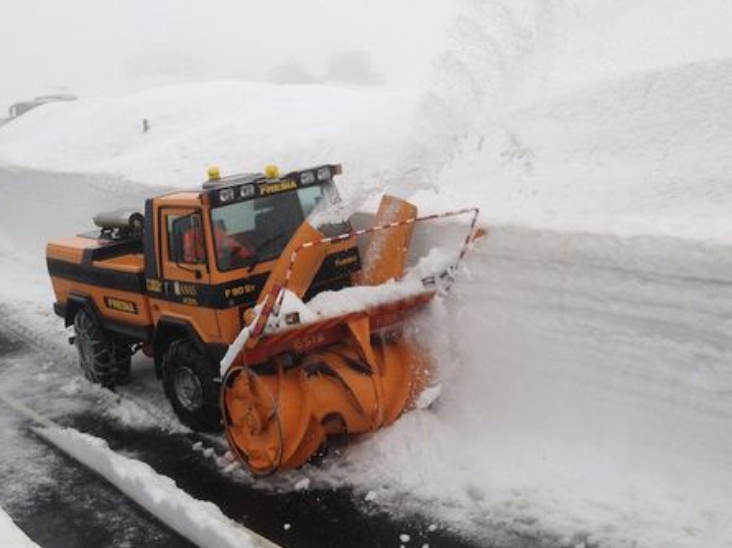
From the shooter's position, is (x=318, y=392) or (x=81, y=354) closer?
(x=318, y=392)

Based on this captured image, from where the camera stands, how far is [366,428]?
23.9 ft

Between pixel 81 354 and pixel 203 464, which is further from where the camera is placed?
pixel 81 354

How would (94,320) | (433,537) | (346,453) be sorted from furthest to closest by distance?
(94,320) > (346,453) > (433,537)

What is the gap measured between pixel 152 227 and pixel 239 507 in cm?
296

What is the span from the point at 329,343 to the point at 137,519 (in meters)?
2.18

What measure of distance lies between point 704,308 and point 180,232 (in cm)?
469

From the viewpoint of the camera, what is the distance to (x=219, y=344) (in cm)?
742

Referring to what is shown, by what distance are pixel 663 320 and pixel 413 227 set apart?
2693 mm

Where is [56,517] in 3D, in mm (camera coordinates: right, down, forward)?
(-2577, 2026, 6662)

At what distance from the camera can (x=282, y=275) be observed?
6893 millimetres

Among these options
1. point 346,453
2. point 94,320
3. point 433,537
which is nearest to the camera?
point 433,537

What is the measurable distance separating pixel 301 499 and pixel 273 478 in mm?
452

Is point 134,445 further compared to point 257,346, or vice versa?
point 134,445

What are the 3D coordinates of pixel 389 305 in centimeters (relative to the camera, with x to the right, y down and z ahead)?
(20, 28, 726)

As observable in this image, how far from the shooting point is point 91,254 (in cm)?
915

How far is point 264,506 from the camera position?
6712mm

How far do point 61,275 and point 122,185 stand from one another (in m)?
5.35

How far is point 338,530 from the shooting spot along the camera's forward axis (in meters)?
6.31

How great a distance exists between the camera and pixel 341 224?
8100mm

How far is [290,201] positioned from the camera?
314 inches

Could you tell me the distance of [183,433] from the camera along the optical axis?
8156 mm

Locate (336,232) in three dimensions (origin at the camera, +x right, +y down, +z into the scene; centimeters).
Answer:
(-30, -41, 801)
